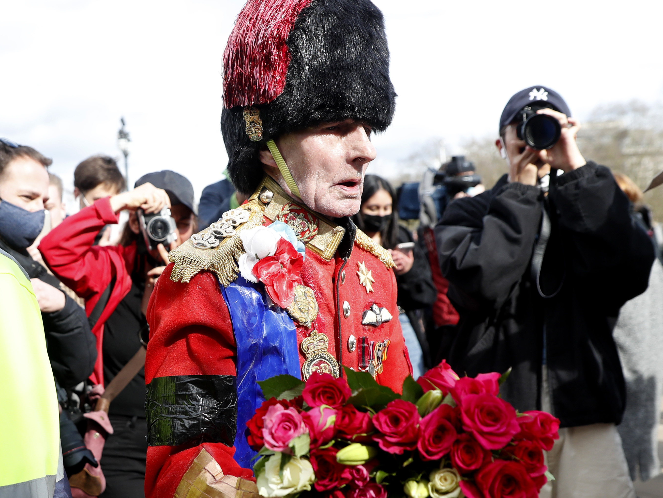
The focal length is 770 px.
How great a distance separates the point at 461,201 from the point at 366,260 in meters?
1.60

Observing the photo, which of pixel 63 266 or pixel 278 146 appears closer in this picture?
pixel 278 146

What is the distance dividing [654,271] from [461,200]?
6.99ft

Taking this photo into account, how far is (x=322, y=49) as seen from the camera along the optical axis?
1709mm

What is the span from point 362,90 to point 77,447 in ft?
5.34

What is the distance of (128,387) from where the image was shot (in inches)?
131

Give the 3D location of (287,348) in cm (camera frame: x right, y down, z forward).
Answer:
(-9, 21, 160)

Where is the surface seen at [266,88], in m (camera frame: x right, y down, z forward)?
(-0.14, -0.35, 1.70)

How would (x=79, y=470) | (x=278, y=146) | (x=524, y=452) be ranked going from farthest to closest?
(x=79, y=470) → (x=278, y=146) → (x=524, y=452)

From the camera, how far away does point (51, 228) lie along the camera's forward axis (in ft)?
13.0

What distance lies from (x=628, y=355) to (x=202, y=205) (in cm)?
294

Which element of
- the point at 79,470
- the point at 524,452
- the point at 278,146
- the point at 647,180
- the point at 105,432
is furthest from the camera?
the point at 647,180

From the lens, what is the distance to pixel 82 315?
2828mm

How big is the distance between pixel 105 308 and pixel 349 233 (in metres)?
1.86

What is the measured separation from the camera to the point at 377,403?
49.7 inches

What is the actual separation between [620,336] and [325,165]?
3510 mm

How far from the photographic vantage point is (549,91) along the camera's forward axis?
3132 mm

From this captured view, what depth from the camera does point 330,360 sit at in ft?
5.41

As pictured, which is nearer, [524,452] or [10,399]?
[524,452]

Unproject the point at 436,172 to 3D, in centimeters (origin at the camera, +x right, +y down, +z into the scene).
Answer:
(85, -62, 629)

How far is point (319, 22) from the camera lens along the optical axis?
1726 millimetres

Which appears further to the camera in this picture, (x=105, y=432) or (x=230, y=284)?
(x=105, y=432)

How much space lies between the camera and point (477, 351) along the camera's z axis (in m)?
3.02
